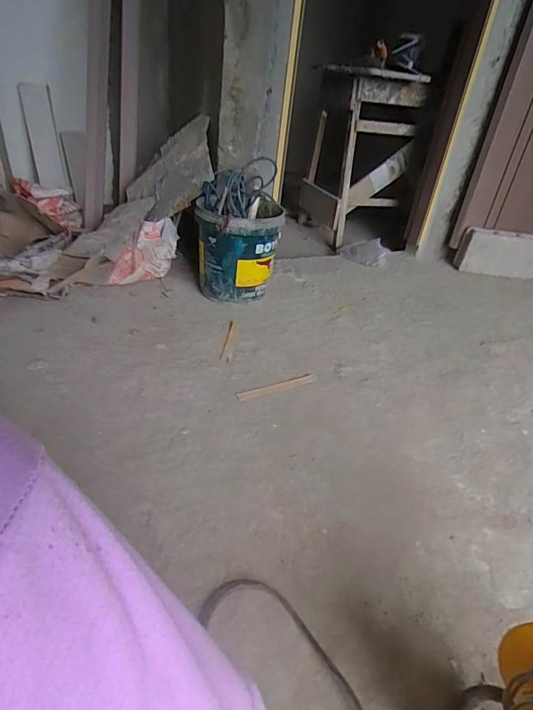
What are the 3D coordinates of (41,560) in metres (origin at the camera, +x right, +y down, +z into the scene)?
(-0.066, 0.060, 0.126)

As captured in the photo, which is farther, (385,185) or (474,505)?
(385,185)

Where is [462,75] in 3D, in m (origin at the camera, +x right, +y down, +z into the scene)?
(0.966, -1.373, 2.107)

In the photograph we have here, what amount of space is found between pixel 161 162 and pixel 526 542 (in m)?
1.777

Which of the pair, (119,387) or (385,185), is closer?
(119,387)

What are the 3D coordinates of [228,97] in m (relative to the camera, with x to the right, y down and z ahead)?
(-0.154, -1.046, 1.738)

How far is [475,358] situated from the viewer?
1.445 meters

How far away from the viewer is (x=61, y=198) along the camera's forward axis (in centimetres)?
182.6

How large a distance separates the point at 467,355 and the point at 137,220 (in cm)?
131.1

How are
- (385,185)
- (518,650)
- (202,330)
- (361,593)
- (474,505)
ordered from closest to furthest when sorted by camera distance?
1. (518,650)
2. (361,593)
3. (474,505)
4. (202,330)
5. (385,185)

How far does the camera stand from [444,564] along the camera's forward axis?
79.7cm

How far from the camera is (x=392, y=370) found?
4.373 ft

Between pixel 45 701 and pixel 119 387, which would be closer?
pixel 45 701

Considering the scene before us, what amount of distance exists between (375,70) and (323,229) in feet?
2.871

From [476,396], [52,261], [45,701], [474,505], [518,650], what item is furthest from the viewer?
[52,261]

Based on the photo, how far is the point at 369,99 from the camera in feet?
7.337

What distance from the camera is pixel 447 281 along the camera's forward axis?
6.874 feet

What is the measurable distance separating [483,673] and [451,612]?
0.092 metres

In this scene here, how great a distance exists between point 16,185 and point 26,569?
2.070 m

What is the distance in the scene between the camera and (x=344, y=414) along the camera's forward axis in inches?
43.41

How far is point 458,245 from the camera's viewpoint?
7.413 ft

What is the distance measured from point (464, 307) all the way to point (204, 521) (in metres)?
1.495

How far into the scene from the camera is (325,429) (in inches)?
41.62
